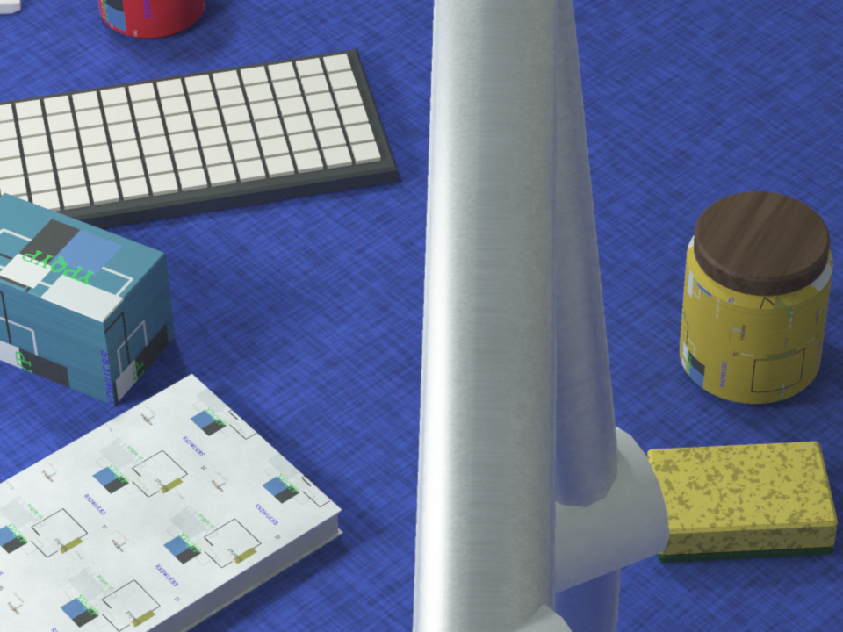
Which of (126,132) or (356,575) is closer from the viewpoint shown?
(356,575)

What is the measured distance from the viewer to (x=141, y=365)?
1580 millimetres

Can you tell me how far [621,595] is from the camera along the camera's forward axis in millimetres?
1456

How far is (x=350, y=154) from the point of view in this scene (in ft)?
5.61

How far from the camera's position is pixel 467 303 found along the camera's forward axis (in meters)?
0.97

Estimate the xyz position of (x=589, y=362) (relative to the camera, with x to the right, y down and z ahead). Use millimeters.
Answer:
(77, 21, 1197)

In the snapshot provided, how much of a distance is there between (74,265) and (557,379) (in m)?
0.45

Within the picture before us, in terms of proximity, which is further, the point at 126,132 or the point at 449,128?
the point at 126,132

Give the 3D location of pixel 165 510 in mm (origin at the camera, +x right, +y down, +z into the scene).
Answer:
(-144, 110, 1479)

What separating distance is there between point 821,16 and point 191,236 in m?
0.48

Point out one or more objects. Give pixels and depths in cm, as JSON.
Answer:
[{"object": "jar", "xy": [755, 298], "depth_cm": 150.0}]

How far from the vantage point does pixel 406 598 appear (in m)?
1.46

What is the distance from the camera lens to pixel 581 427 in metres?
1.21

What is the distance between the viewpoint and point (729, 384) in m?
1.55

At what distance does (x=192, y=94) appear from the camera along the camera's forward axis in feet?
5.76

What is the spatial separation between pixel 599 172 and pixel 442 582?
82.2 centimetres

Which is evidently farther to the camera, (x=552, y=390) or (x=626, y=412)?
(x=626, y=412)

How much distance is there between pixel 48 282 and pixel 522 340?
0.63 meters
